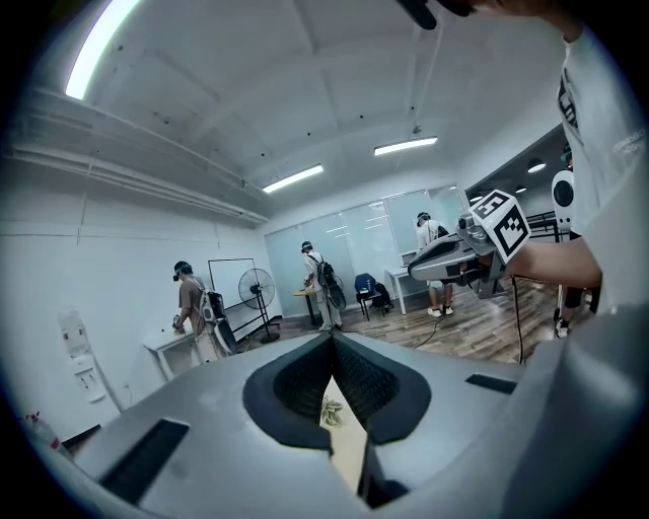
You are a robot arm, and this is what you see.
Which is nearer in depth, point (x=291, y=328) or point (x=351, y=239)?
Point (x=291, y=328)
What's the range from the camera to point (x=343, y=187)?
3.50 metres
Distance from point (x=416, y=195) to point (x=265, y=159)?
3.44 metres
